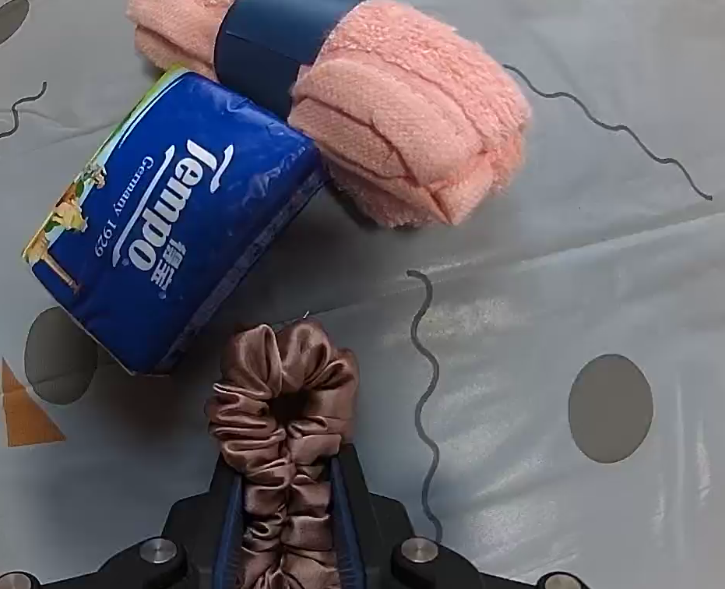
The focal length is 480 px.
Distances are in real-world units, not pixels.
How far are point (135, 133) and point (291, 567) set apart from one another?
11.7cm

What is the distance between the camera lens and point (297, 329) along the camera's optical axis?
112 mm

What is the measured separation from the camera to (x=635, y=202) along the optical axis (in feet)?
0.45

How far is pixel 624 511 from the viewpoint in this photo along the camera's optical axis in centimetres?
12.0

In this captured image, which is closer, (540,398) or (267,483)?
(267,483)

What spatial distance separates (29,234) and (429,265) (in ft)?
0.44

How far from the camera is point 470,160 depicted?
4.03 inches

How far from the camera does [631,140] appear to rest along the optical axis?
14.1 cm

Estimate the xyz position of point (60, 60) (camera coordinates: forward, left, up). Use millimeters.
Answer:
(148, 117, 99)

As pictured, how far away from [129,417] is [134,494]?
2.4 centimetres

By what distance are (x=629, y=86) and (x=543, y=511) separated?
0.479 feet

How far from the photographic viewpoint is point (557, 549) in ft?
0.39

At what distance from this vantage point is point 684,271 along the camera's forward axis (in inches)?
5.24

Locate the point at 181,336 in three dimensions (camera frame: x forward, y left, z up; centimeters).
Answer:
(11.1, 4.4, -1.0)

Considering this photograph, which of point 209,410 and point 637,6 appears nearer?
point 209,410

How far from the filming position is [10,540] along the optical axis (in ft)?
0.38
